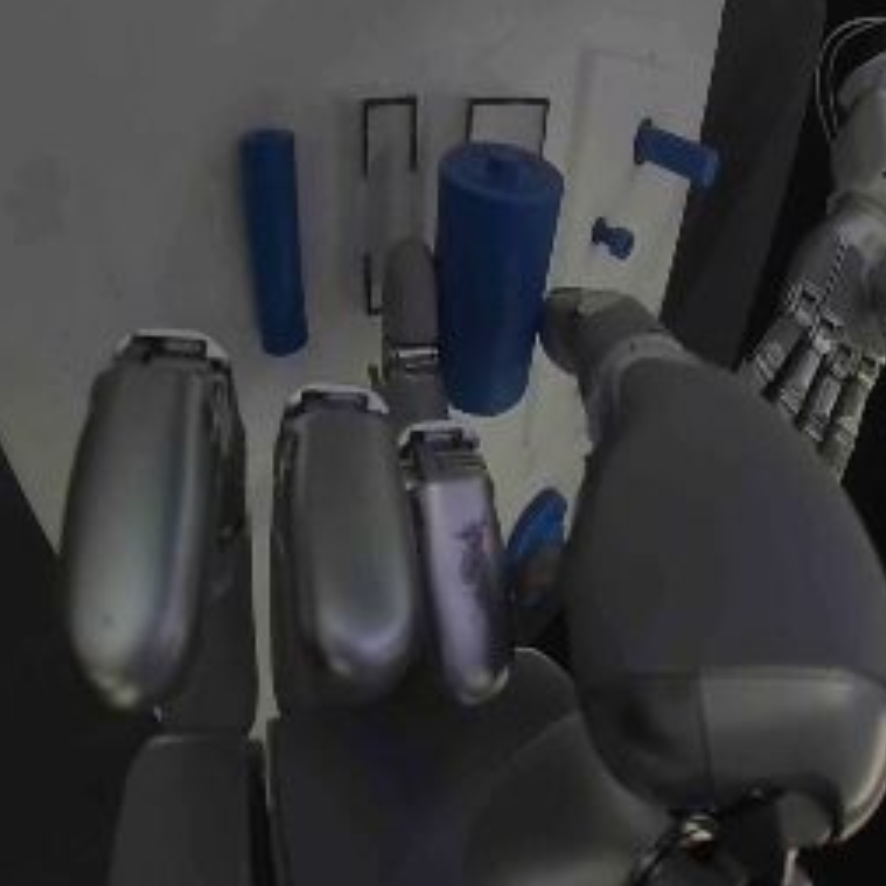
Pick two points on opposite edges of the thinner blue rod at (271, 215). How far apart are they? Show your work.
True size ≈ 5.2 cm
Opposite edges: (266, 130), (281, 354)
Size in pixels = √((281 − 266)² + (354 − 130)²) = 225 px
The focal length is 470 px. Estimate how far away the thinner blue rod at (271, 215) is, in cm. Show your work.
Distance = focal length × true size ÷ size in pixels = 470 × 5.2 ÷ 225 = 10.9 cm
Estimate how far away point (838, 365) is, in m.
0.287
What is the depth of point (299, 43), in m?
0.107
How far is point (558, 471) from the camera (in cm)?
34.1
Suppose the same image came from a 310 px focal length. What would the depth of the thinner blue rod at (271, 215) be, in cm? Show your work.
Distance = focal length × true size ÷ size in pixels = 310 × 5.2 ÷ 225 = 7.2 cm
